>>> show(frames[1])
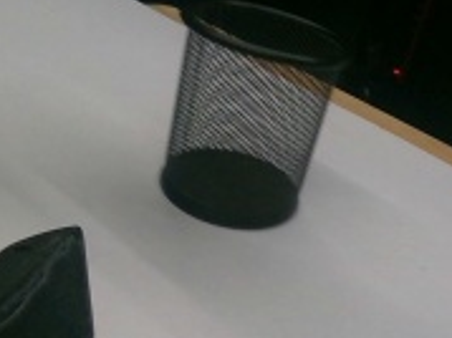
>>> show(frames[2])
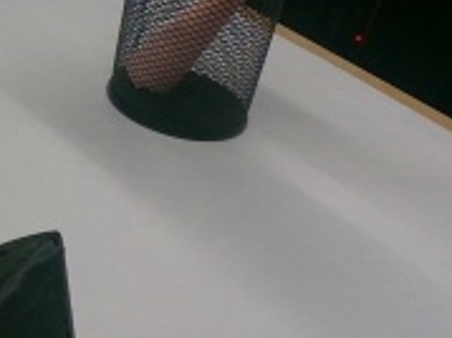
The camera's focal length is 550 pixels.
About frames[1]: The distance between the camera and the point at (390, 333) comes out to 24 centimetres.
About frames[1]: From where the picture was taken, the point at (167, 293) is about 24 centimetres away.
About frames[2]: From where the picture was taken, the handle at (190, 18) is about 27 centimetres away.
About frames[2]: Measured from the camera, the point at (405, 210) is 30 centimetres away.
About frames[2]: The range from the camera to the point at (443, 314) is 23 centimetres.
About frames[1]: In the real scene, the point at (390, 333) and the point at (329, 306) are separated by 3 centimetres, point to point.
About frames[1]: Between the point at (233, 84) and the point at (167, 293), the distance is 10 centimetres.
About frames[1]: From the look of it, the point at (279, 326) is 24 centimetres from the camera.
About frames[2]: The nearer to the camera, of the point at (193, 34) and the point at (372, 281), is the point at (372, 281).
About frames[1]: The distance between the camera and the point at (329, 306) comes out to 25 centimetres.
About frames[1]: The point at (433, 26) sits 195 centimetres from the camera.
